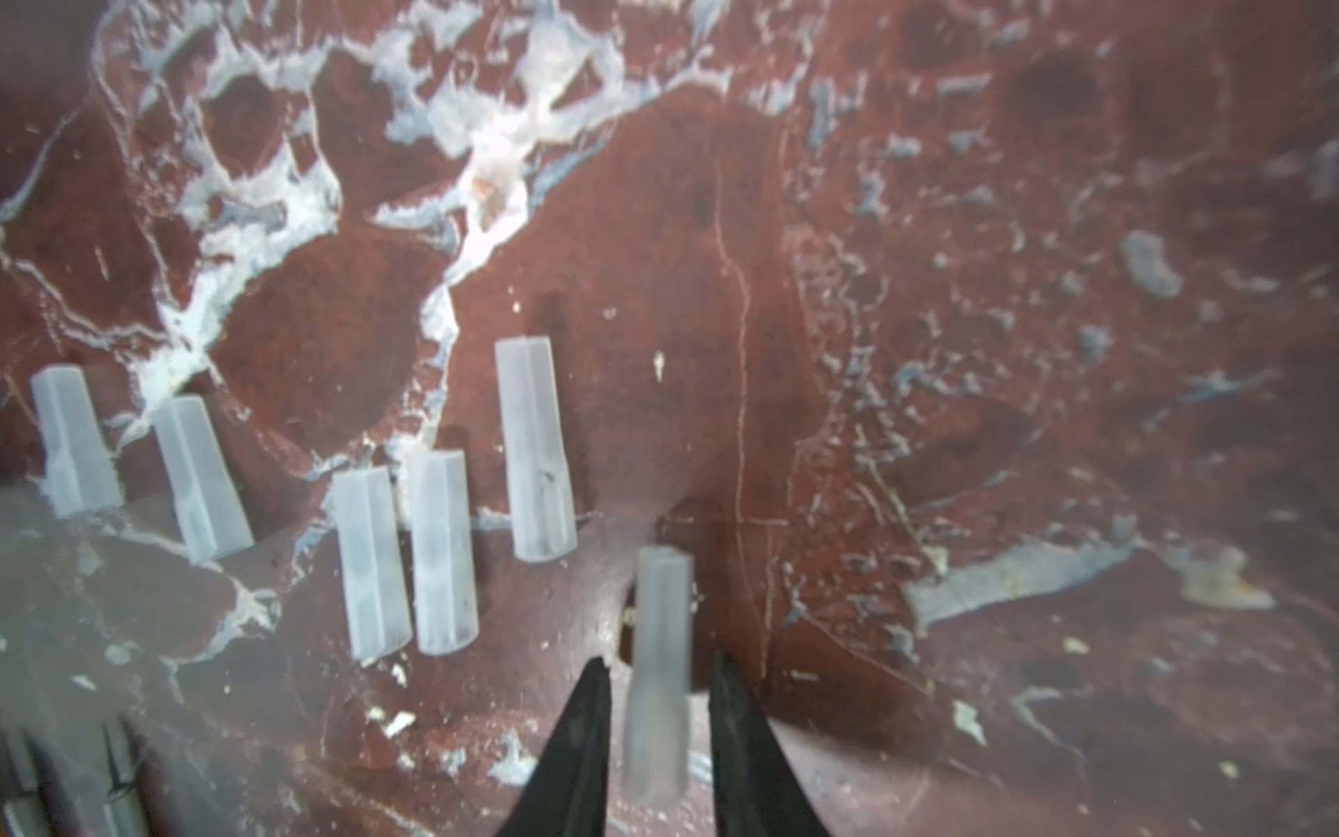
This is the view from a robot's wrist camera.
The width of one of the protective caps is 1.3 centimeters.
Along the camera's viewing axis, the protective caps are 10.2 centimeters out.
